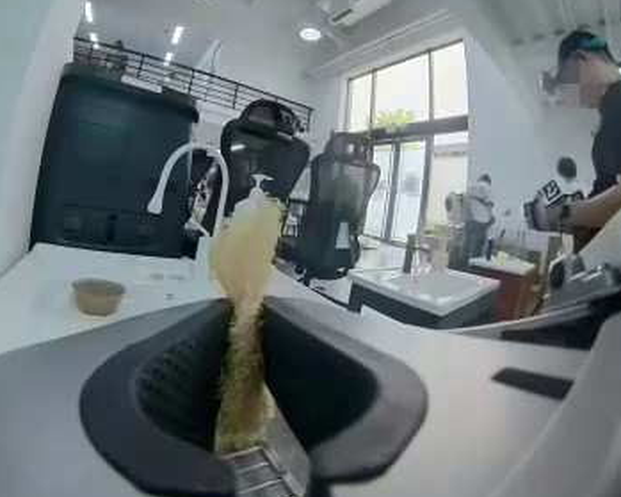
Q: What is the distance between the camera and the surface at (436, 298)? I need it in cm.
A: 95.0
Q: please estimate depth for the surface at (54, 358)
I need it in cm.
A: 5.3
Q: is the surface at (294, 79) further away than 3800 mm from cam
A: yes
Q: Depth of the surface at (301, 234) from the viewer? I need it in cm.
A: 159.2
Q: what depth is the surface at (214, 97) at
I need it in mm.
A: 4842
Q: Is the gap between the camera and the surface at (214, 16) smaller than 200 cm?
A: no
